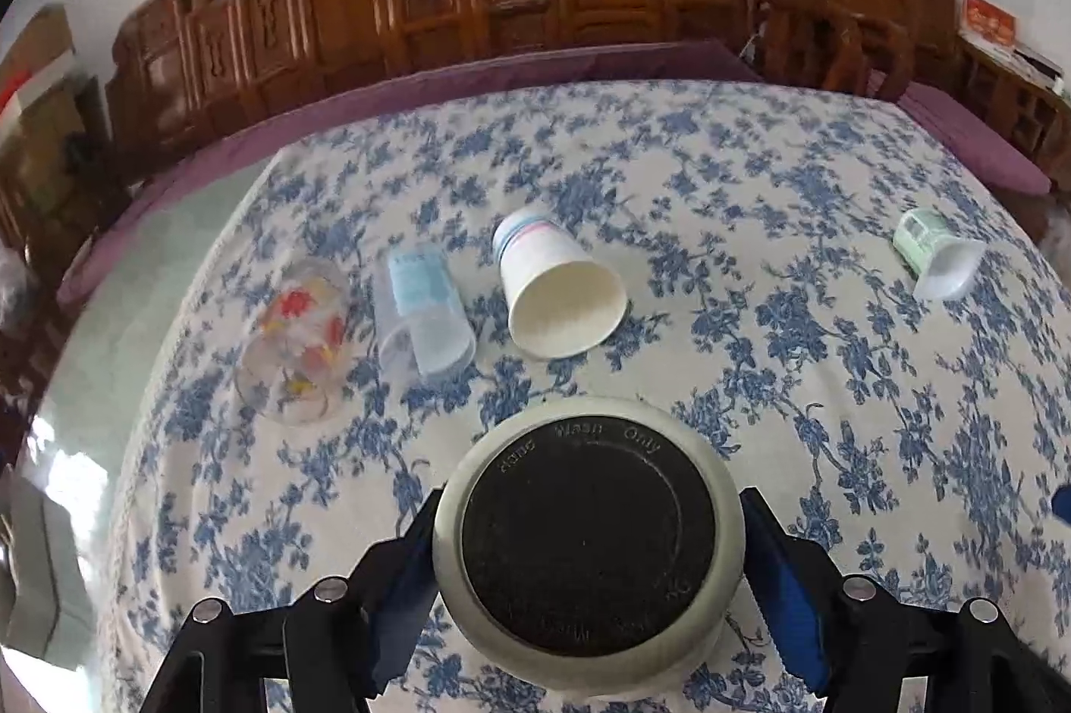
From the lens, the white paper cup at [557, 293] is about 256 millimetres away.
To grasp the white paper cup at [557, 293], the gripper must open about 61 millimetres.
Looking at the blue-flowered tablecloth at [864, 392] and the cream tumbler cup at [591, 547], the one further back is the blue-flowered tablecloth.
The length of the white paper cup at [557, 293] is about 95 millimetres.
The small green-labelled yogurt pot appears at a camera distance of 278 millimetres.
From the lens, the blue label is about 258 millimetres away.
